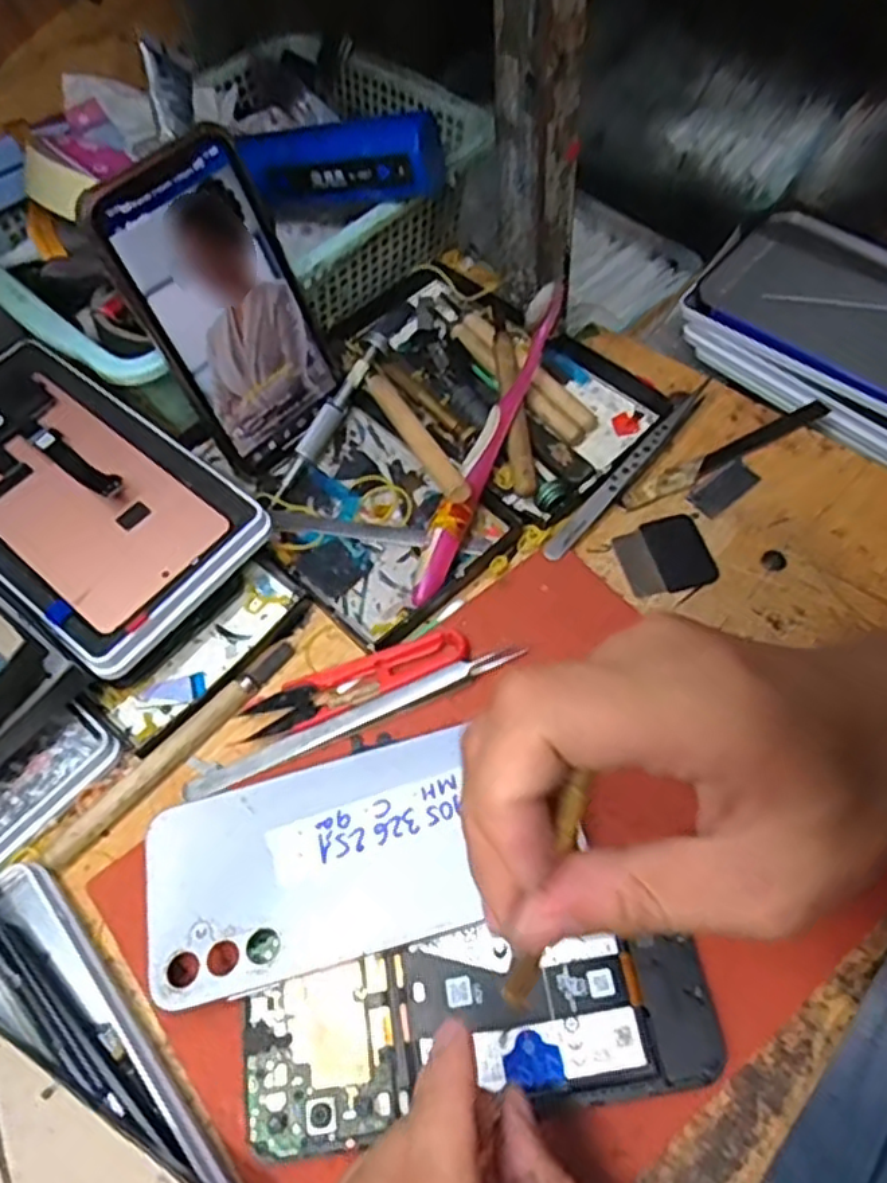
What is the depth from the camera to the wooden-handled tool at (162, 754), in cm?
35.1
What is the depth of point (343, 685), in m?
0.350
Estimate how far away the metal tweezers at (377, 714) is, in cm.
34.8
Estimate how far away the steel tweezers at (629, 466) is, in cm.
41.4
